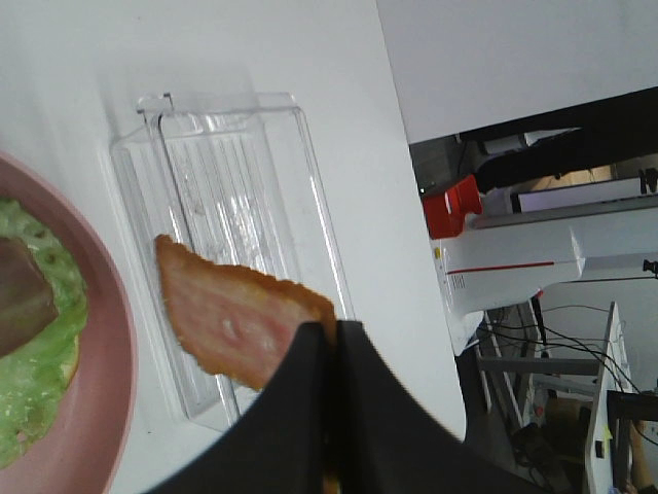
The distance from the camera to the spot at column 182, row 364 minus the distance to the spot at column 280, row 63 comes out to -4.9 in.
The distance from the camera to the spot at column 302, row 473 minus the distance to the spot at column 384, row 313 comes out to -18.2 in.
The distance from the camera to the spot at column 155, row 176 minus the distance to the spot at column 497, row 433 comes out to -88.2 in.
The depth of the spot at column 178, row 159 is 13.0 in.
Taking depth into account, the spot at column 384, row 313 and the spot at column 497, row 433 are 93.6 in apart.
